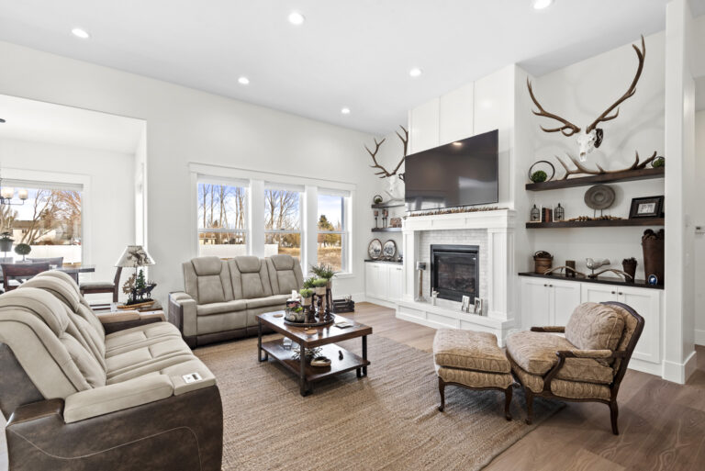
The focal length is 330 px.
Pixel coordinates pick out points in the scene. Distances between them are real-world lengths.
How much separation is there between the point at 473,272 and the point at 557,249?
104cm

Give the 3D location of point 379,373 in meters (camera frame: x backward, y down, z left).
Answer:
(-3.06, 1.28, -0.25)

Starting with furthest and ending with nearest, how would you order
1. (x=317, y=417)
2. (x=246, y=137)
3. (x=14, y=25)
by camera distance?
(x=246, y=137) → (x=14, y=25) → (x=317, y=417)

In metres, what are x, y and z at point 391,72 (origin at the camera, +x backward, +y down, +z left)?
(-4.14, -2.06, -0.49)

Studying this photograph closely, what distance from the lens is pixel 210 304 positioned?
409cm

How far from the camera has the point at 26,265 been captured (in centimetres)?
376

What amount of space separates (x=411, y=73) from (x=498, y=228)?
7.27 ft

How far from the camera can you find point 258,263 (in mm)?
4719

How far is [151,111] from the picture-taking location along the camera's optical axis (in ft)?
14.2

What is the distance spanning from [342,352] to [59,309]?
2211mm

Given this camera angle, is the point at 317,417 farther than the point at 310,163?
No

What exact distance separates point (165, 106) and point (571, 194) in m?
5.32

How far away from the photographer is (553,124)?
4113mm

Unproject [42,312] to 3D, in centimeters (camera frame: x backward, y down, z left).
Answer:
(-154, 36, 145)

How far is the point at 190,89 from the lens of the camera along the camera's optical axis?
4.60 metres

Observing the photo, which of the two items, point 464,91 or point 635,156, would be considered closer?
point 635,156

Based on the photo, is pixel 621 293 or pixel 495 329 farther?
pixel 495 329

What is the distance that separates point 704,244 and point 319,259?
5.14 m

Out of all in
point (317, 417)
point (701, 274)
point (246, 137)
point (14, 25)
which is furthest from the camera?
point (246, 137)

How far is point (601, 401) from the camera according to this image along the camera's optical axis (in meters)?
2.16

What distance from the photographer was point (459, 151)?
443 centimetres

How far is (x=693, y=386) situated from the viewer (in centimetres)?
279

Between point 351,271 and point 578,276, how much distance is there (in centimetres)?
366
